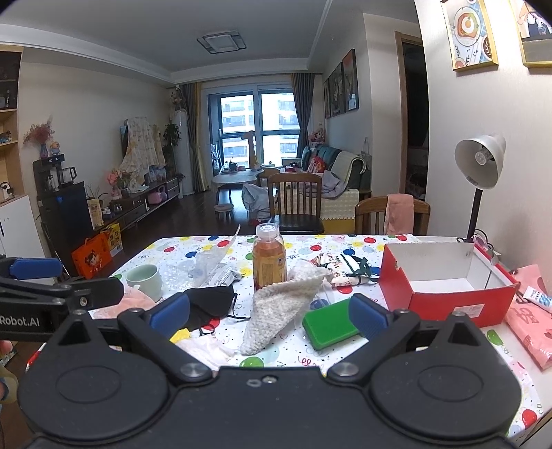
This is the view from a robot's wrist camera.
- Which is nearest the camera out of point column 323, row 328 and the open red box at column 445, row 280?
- Point column 323, row 328
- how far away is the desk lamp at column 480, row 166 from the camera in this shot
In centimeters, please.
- 46.6 cm
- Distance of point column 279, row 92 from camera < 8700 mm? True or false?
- True
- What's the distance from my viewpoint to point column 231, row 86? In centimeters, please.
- 447.0 cm
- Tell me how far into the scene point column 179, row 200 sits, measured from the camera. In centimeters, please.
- 447.7 cm
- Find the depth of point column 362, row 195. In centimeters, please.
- 217.3 cm
